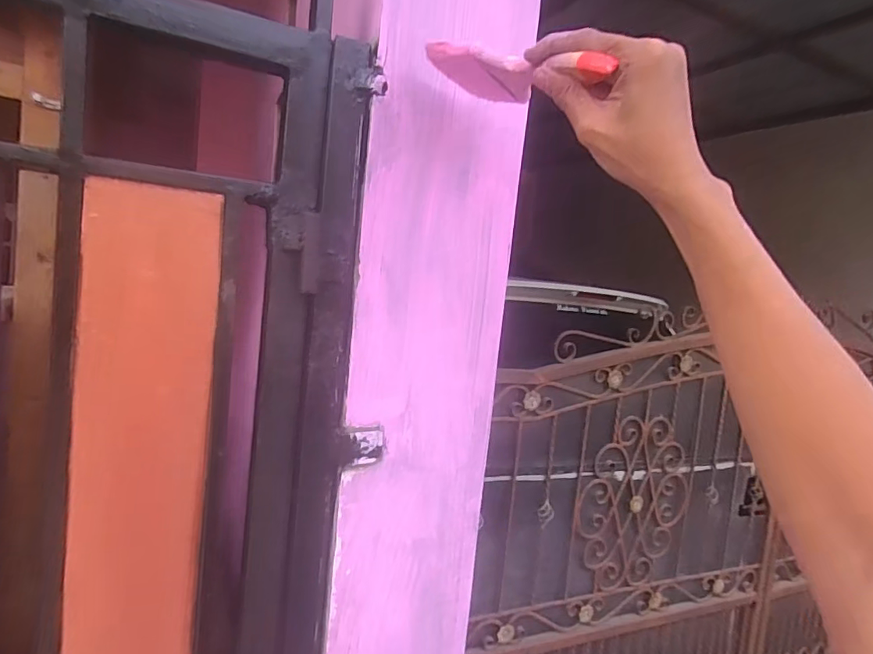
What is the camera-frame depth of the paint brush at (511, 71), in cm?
38.6
